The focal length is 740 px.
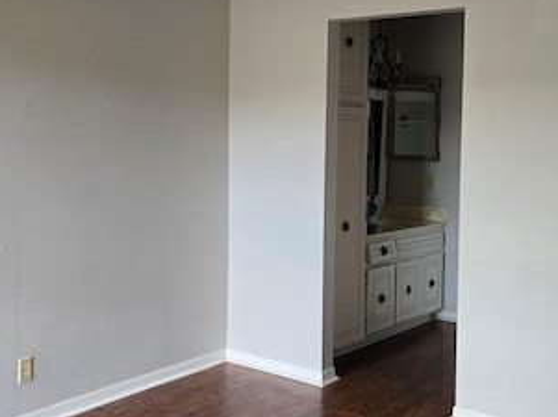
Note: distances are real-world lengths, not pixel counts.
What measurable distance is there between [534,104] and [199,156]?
195 cm

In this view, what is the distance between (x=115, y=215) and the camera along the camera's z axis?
4027mm

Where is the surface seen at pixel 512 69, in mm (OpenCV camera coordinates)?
(1137, -683, 3690)

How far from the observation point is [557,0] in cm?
354

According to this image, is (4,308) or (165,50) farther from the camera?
(165,50)

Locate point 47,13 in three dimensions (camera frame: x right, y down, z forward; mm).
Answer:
(-1142, -959, 3566)

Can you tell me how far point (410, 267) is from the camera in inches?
220

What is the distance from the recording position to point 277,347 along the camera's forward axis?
4.64 meters

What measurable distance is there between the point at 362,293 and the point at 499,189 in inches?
62.3

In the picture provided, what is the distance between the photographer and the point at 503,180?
3757mm

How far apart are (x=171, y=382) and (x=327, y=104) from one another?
1.87 metres

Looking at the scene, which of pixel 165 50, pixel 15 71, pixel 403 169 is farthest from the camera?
pixel 403 169

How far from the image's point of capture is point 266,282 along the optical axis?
467 cm

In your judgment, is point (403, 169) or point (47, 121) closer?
point (47, 121)

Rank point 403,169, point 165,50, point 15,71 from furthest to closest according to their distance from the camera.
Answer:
point 403,169
point 165,50
point 15,71

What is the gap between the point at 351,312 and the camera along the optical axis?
16.5ft

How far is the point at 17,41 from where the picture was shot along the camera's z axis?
11.3ft

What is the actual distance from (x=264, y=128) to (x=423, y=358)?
6.10 feet

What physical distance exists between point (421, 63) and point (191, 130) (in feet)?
8.00

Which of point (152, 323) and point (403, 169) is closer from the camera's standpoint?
point (152, 323)

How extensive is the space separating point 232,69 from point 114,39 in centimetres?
98

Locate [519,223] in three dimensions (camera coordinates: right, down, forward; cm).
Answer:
(117, 7, 372)

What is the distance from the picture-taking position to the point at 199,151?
179 inches
